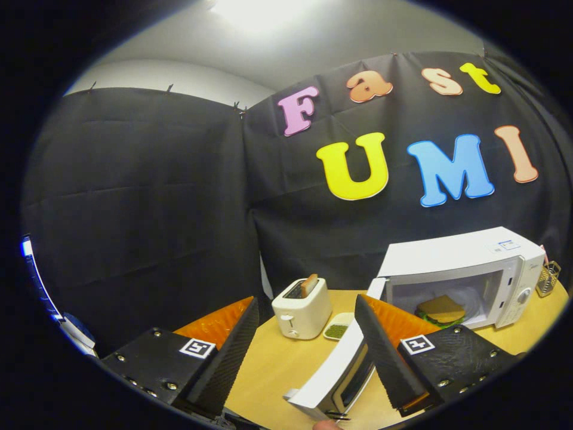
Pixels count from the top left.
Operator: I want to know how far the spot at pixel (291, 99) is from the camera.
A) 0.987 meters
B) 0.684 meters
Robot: A) 0.987 meters
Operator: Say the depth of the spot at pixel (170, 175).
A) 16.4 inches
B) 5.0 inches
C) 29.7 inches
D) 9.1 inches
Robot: C) 29.7 inches
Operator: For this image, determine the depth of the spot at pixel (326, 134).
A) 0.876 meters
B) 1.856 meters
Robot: A) 0.876 meters
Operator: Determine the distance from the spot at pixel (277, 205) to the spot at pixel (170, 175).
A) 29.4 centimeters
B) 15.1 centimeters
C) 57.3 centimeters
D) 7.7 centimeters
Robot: C) 57.3 centimeters
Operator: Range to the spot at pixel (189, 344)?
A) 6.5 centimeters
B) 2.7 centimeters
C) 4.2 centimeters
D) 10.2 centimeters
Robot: A) 6.5 centimeters
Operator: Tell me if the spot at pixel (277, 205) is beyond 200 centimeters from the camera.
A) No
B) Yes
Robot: A) No
